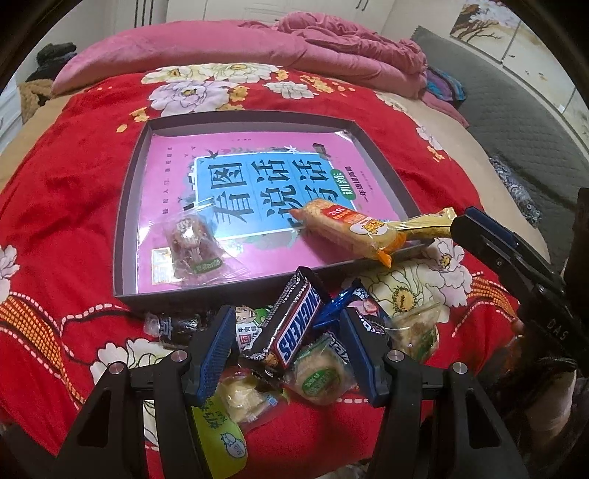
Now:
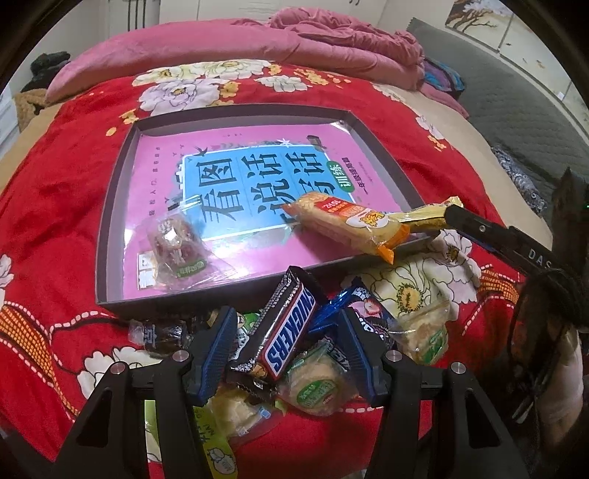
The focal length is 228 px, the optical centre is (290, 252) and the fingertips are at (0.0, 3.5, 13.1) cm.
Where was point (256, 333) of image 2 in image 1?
[268, 326]
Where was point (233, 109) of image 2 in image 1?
[242, 114]
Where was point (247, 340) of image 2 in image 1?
[260, 332]
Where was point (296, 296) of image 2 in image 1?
[304, 293]
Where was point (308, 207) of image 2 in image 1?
[315, 213]
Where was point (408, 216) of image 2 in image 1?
[405, 224]
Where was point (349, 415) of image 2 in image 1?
[347, 406]
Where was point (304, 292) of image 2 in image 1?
[312, 290]
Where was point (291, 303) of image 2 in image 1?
[300, 300]
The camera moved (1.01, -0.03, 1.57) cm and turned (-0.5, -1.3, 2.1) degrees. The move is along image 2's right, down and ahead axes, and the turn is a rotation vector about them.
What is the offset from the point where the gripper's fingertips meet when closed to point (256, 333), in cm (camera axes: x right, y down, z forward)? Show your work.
Same point in image 1: (268, 326)
Lens distortion: small
Without the rotation = (268, 326) rotated by (0.5, 1.3, -2.1) degrees = (276, 324)
Parallax in x = 276 − 256 = 20 px
Pixels from centre = 276 − 290 = -14 px
Depth = (focal length × move right − pixels from centre × move ahead) ÷ parallax = (228 × 1.01 − (-14) × 1.57) ÷ 20 = (230.28 − (-21.98)) ÷ 20 = 252.26 ÷ 20 = 12.6 cm
Right of the camera ≈ -2.0 cm
Down from the camera ≈ 4.7 cm
Offset = (right, down, depth) − fingertips = (-2.0, 4.7, 12.6) − (0.0, 3.5, 13.1) = (-2.0, 1.2, -0.5) cm
Between the fingers? maybe
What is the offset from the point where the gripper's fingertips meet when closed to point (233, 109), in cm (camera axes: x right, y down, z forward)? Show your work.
Same point in image 1: (242, 114)
Lens distortion: too large to triangulate
Estimated depth ≈ 24.2 cm
Right of the camera ≈ -7.2 cm
Down from the camera ≈ -18.2 cm
Offset = (right, down, depth) − fingertips = (-7.2, -18.2, 24.2) − (0.0, 3.5, 13.1) = (-7.2, -21.7, 11.1) cm
Between the fingers? no
